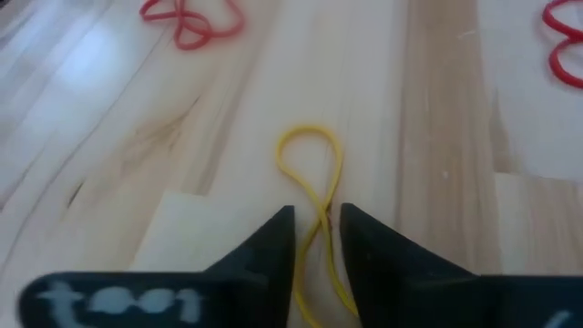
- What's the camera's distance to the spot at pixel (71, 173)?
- 5.0 inches
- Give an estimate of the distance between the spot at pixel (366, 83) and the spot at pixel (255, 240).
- 3.3 inches
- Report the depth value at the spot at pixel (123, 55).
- 6.2 inches
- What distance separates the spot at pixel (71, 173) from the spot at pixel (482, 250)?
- 6.3 inches
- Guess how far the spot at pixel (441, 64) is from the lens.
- 4.9 inches
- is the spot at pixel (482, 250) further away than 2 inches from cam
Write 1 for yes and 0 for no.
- 1
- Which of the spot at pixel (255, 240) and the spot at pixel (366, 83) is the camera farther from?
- The spot at pixel (366, 83)
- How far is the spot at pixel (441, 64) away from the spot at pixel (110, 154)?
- 5.8 inches
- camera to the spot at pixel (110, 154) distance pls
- 5.1 inches
